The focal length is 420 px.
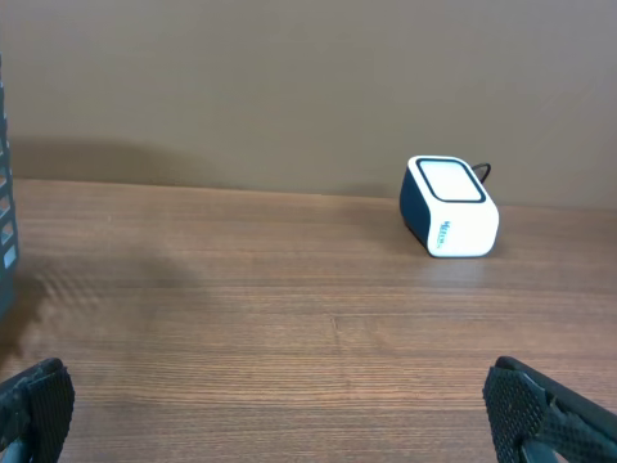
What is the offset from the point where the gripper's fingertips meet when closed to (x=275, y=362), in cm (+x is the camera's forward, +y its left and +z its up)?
(23.8, 1.9, -7.1)

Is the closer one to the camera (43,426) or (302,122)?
(43,426)

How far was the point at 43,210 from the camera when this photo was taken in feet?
1.629

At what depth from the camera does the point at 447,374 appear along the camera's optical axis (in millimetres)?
346

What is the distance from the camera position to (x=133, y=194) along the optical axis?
56.2 cm

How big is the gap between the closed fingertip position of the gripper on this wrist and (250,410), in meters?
0.218

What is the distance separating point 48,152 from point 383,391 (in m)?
0.537

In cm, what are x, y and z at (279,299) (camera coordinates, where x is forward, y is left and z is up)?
(40.4, 2.9, -6.5)

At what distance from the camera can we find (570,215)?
0.676 metres

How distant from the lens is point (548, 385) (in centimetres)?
8.0

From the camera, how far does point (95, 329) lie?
1.099 feet

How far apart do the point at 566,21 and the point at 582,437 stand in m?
0.648

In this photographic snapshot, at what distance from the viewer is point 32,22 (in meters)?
0.484

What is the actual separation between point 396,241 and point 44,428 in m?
0.485

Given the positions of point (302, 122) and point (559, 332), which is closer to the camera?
point (559, 332)

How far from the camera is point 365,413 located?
302 millimetres

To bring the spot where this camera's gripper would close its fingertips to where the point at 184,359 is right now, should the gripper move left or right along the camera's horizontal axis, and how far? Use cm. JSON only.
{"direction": "left", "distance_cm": 9.0}

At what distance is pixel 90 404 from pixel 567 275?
516 millimetres

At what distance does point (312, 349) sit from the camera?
35.0 cm

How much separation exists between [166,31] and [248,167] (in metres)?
0.206

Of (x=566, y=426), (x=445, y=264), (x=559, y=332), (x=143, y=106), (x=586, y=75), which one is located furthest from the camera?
(x=586, y=75)

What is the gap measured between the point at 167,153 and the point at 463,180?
0.399 m

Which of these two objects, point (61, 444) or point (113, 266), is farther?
point (113, 266)

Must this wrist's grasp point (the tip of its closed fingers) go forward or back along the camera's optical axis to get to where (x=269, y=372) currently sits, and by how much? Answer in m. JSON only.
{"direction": "forward", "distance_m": 0.228}

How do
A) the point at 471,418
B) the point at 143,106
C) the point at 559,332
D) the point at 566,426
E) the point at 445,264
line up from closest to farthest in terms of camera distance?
the point at 566,426 → the point at 471,418 → the point at 559,332 → the point at 445,264 → the point at 143,106

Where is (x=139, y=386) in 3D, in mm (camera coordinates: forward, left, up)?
(293, 123, -112)

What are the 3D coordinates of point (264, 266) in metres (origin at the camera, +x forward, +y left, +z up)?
(0.450, 0.049, -0.038)
